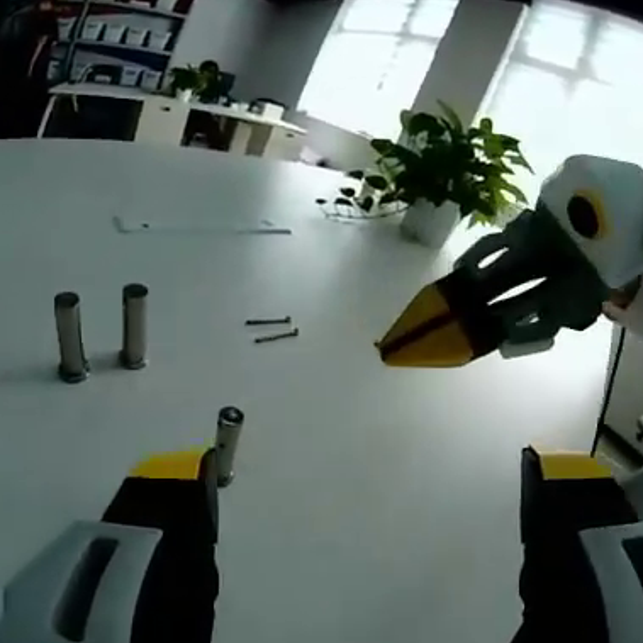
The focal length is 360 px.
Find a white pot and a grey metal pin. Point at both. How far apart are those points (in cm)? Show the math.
White pot: pixel (428, 224), depth ≈ 87.0 cm
Grey metal pin: pixel (73, 369), depth ≈ 19.2 cm
Gap across the image ≈ 43.5 cm
Depth gap = 87.0 − 19.2 = 67.8 cm
Total distance = √(gap across the image² + depth gap²) = √(43.5² + 67.8²) = 80.6 cm
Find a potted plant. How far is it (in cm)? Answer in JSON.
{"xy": [447, 173], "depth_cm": 80.2}
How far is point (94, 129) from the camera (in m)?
2.855
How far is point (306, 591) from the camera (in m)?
0.149
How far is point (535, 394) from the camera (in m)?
0.443
